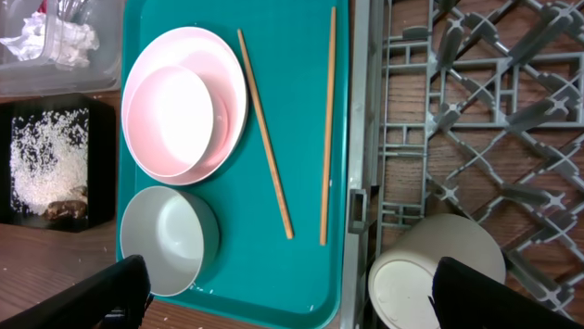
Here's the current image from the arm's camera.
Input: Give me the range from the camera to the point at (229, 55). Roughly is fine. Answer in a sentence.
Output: The range from the camera to the point at (229, 55) is 33 cm.
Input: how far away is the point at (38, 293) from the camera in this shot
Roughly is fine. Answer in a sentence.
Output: In camera coordinates, the point at (38, 293) has a depth of 48 cm.
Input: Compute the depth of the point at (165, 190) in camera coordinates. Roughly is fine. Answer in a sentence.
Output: The point at (165, 190) has a depth from the camera of 34 cm.
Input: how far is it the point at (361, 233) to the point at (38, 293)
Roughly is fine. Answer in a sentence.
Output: A string stretched from the point at (361, 233) to the point at (38, 293) would measure 56 cm.
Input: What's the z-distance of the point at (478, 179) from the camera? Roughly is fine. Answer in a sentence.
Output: Relative to the camera, the point at (478, 179) sits at a depth of 26 cm.
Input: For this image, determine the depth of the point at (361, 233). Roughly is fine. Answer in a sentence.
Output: The point at (361, 233) is at a depth of 20 cm.
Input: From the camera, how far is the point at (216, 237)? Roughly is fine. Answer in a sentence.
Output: The point at (216, 237) lies at roughly 34 cm from the camera.
